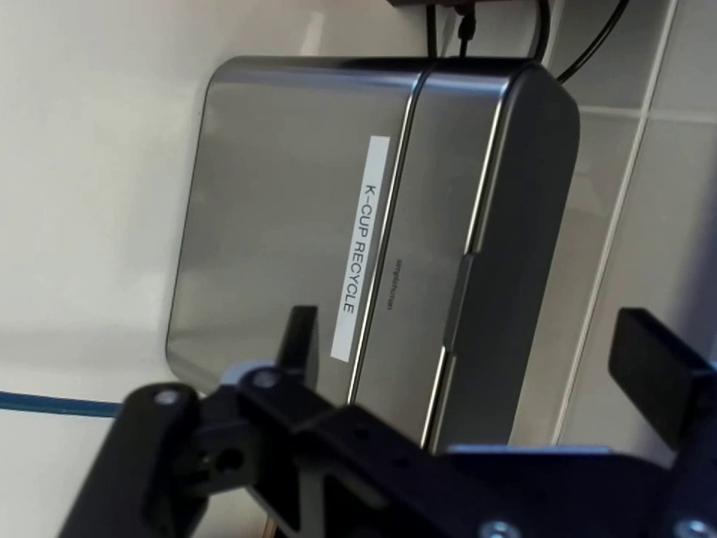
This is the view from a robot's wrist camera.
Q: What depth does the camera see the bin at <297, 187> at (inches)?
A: 12
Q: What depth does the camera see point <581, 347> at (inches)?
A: 20
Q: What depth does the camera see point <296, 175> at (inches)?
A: 12
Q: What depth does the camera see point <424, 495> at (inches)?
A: 3
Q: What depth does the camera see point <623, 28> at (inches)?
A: 20
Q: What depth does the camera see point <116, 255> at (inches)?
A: 14
